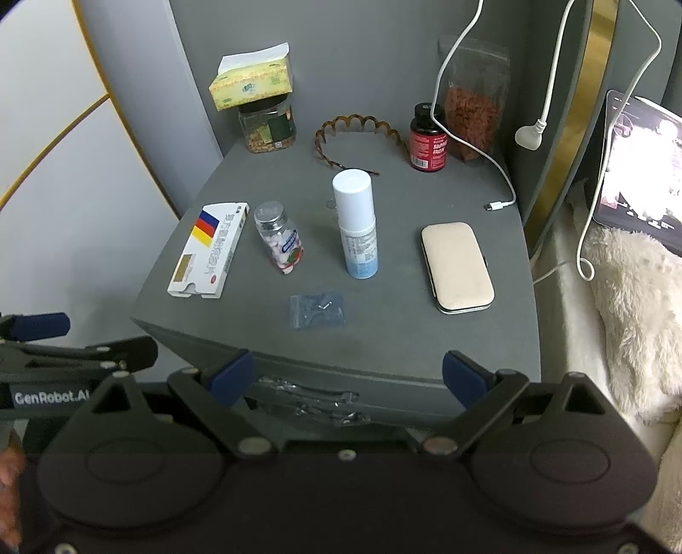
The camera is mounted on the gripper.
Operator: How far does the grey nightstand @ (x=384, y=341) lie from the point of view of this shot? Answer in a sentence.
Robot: Its depth is about 28.3 cm.
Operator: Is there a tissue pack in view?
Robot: Yes, a yellow-green one.
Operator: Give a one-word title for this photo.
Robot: Nightstand
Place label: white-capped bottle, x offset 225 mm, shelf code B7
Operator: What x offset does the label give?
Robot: The label gives an x offset of 225 mm.
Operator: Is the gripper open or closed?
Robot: It's open.
